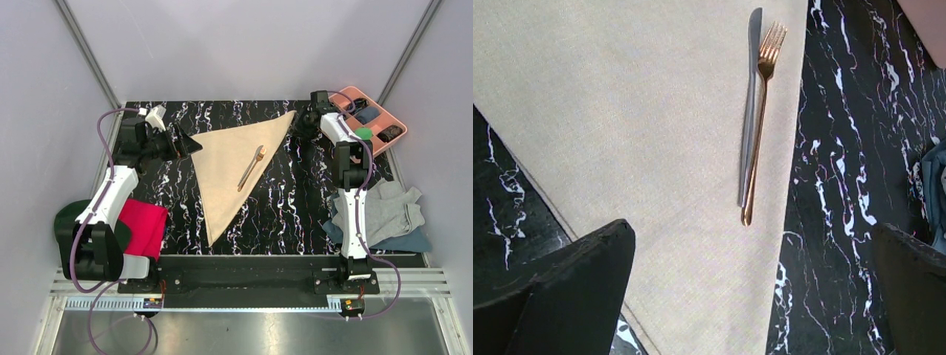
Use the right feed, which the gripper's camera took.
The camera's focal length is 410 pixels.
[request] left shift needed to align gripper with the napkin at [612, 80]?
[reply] yes
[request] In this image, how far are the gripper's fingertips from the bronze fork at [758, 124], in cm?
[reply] roughly 27.8 centimetres
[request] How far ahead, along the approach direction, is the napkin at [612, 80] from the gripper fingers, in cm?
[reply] Still 19.0 centimetres.
